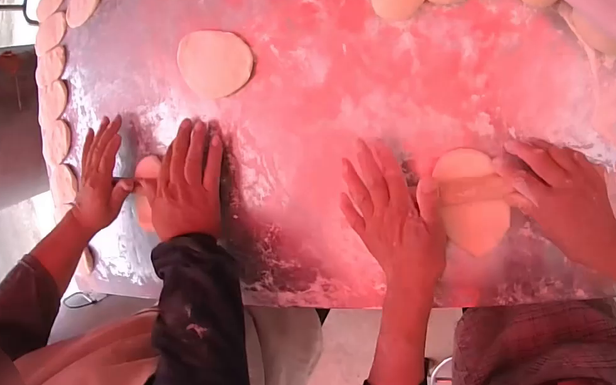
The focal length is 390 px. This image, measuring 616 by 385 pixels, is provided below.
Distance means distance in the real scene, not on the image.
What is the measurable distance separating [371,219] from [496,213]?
13.7cm

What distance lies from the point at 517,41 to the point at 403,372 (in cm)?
36.5

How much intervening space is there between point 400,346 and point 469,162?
0.660ft

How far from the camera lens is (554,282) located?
370 mm

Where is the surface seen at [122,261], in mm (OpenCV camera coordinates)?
(-366, 119, 675)

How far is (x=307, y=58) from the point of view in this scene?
44.5 centimetres

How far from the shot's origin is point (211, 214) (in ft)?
1.631

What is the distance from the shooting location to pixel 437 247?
350mm

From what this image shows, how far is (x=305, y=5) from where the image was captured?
0.433 meters

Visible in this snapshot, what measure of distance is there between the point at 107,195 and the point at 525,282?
1.991 feet

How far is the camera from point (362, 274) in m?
0.468

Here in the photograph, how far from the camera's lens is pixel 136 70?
564mm

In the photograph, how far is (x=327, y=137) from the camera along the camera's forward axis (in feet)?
1.493

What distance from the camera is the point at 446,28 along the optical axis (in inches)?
14.66

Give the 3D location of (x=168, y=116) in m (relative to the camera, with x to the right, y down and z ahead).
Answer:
(-0.217, -0.115, 0.554)

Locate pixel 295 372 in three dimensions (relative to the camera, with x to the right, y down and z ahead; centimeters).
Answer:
(-4.1, 35.8, 72.1)
